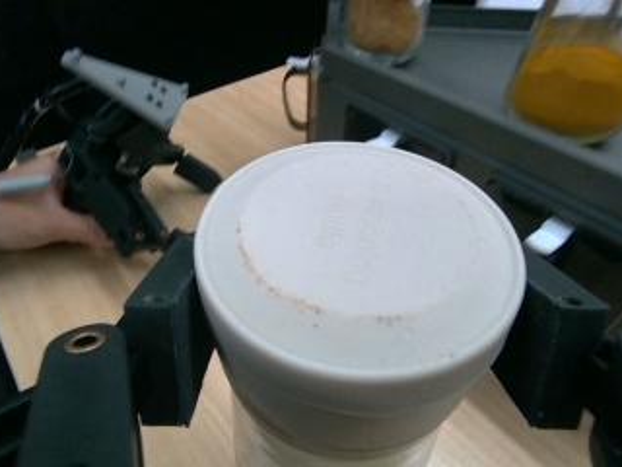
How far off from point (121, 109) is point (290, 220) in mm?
243

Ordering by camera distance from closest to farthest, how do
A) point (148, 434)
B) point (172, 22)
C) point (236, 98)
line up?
point (148, 434), point (236, 98), point (172, 22)

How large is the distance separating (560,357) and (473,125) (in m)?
0.156

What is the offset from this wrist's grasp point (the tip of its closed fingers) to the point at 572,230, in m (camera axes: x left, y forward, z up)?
(-0.107, 0.073, 0.008)

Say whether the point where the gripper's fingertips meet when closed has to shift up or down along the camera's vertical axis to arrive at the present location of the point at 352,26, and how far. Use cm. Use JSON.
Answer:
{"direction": "up", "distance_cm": 14.0}

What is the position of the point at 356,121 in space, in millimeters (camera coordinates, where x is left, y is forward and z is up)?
(-29, 267, 70)

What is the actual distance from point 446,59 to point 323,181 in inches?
10.75

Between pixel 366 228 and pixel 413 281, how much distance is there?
1.3 centimetres

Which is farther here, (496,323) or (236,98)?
(236,98)

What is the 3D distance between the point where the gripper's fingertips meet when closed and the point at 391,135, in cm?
14.6

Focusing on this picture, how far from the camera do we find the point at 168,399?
7.0cm

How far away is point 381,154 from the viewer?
0.300 ft

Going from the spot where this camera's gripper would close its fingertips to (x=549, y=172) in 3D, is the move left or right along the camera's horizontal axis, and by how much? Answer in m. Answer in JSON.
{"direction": "right", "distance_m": 0.097}

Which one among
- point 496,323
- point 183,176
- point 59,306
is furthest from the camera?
point 183,176

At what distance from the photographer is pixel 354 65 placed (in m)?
0.244

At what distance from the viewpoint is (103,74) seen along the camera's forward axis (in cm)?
26.8

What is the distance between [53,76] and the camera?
96.9 centimetres

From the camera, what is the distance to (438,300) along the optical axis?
6.3 centimetres

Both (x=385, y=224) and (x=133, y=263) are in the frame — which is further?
(x=133, y=263)

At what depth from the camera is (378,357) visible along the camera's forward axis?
56 mm

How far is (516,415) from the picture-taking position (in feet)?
0.773

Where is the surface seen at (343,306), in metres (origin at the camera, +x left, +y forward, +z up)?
(-0.005, 0.061, -0.011)

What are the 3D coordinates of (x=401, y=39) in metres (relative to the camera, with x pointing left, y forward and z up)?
(-0.057, 0.269, 0.123)

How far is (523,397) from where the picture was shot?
76 millimetres

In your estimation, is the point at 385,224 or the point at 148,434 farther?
the point at 148,434

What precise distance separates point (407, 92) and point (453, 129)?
0.033 meters

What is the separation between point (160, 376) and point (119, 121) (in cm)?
24.2
